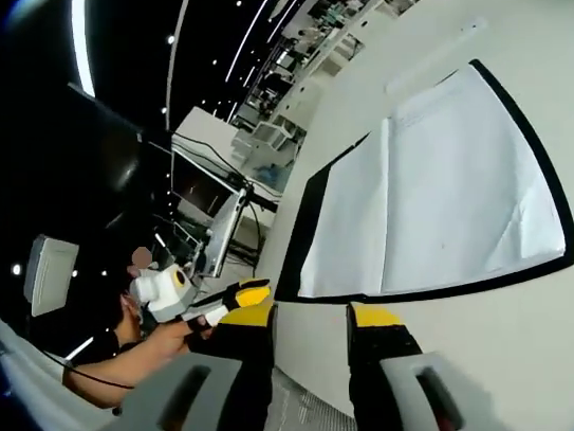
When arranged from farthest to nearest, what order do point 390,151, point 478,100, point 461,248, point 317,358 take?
point 390,151, point 317,358, point 478,100, point 461,248

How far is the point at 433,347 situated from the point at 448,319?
28 mm

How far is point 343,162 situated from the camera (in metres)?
0.45

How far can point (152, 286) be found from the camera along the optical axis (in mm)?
266

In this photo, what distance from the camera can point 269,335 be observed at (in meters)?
0.08

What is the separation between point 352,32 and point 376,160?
87.28 inches

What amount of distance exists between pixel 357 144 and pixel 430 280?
336mm

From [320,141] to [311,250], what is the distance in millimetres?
396

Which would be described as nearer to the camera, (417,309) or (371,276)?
(417,309)

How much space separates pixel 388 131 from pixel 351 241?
0.19 meters

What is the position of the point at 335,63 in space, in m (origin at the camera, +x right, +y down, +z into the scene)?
(0.659, -2.214, 2.643)

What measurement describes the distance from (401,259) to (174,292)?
288 millimetres

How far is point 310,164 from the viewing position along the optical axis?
2.108 ft

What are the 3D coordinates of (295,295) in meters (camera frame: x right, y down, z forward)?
(0.013, 0.144, 0.384)

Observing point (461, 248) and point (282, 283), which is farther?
point (282, 283)

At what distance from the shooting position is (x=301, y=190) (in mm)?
607

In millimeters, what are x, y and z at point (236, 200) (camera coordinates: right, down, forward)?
(-147, -42, 635)

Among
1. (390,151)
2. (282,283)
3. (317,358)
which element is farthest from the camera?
(282,283)

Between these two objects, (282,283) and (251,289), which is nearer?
(251,289)

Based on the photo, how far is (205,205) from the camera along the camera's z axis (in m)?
0.82

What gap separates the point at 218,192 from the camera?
2.193 ft

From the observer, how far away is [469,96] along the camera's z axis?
0.598 ft

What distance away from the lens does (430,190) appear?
0.665ft
